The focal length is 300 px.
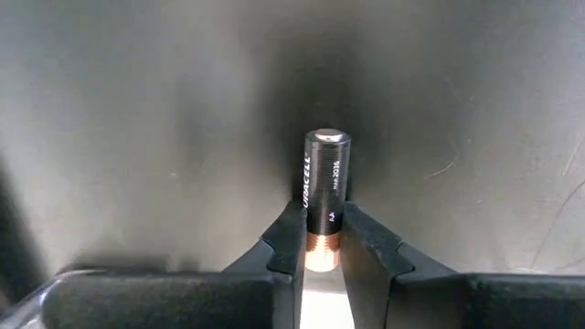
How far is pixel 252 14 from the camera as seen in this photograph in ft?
0.306

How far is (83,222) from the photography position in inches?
4.90

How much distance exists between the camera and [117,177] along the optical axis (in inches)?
4.60

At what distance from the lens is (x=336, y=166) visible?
97 millimetres

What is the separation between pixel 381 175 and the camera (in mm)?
111

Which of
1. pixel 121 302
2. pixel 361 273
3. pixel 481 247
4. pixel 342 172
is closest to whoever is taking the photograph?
pixel 121 302

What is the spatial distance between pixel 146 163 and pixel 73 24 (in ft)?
0.167

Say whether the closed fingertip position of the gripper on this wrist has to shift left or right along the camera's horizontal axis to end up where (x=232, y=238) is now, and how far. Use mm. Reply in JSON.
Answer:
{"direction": "left", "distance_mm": 37}

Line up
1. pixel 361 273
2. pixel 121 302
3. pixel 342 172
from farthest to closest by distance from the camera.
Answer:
pixel 342 172, pixel 361 273, pixel 121 302

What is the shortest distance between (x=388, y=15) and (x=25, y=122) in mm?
134

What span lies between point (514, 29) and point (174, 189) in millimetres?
129

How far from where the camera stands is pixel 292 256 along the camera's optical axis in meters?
0.066

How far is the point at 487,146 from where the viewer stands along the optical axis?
0.103m

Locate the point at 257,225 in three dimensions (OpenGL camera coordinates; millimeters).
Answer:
(-16, -24, -123)

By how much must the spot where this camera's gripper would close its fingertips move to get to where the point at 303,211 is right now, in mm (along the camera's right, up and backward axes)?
(-7, 5, 14)

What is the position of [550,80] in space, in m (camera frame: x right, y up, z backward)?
(0.082, 0.028, -0.094)

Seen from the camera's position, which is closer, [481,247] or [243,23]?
[243,23]

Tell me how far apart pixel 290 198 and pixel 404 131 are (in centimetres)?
5.0

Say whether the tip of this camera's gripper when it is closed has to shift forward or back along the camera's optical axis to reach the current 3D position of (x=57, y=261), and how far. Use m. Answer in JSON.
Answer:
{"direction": "forward", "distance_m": 0.024}

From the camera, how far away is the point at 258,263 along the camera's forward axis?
0.205ft

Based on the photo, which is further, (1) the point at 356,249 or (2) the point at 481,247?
(2) the point at 481,247

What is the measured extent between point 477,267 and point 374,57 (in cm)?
9.7

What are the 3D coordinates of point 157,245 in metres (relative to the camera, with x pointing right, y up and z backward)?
(-0.060, -0.034, -0.129)

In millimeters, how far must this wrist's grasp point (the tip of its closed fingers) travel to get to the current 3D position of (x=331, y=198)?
13

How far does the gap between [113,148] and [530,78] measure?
0.147 metres

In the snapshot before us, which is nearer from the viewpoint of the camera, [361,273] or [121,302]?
[121,302]

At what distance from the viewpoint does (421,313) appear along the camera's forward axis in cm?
4.8
